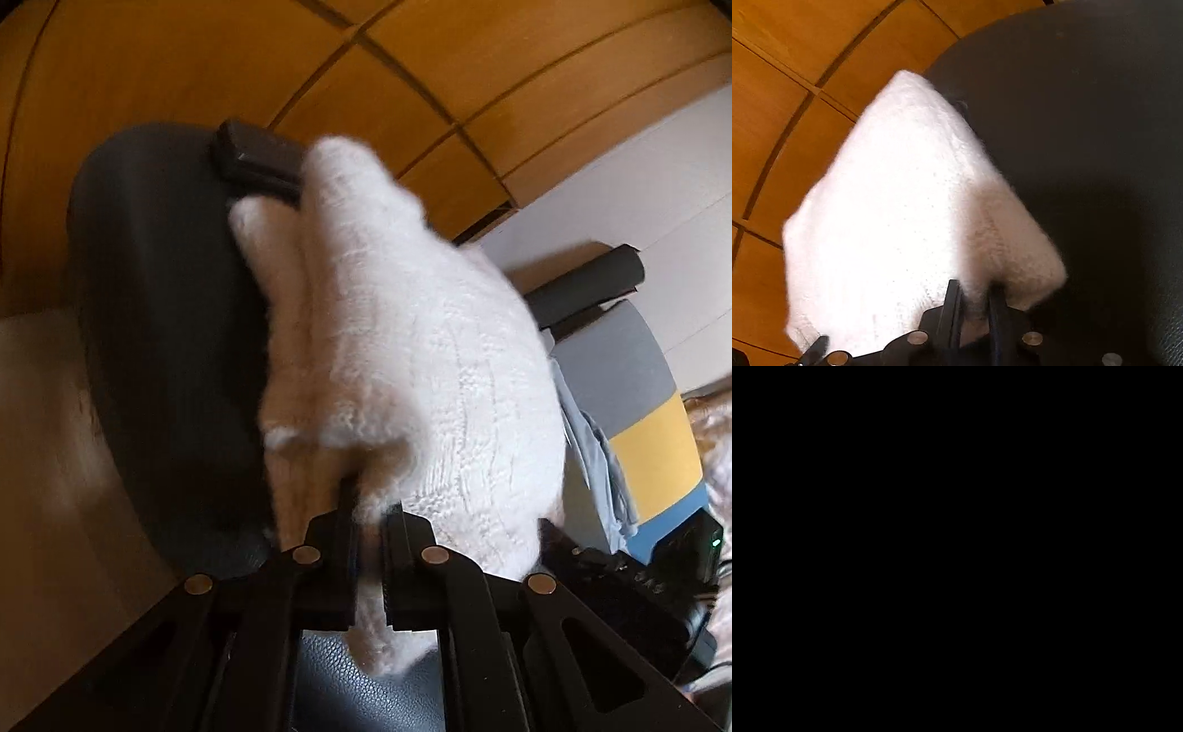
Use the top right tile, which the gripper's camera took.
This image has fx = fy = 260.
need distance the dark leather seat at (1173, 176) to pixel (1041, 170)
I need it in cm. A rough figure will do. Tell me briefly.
My estimate is 8 cm.
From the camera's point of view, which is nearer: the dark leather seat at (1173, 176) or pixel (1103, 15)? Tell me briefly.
The dark leather seat at (1173, 176), it seems.
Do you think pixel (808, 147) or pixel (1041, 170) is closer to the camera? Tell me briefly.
Pretty sure it's pixel (1041, 170).
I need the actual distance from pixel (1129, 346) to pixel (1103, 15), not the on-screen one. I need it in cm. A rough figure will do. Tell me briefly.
About 30 cm apart.
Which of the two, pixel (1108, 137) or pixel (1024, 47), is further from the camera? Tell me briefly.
Pixel (1024, 47) sits farther back.
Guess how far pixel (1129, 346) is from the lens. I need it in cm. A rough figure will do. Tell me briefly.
Estimated at 7 cm.
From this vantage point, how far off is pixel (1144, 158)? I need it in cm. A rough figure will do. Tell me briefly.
Around 11 cm.
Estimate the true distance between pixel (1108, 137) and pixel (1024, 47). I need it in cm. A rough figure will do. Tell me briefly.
It comes to 19 cm.
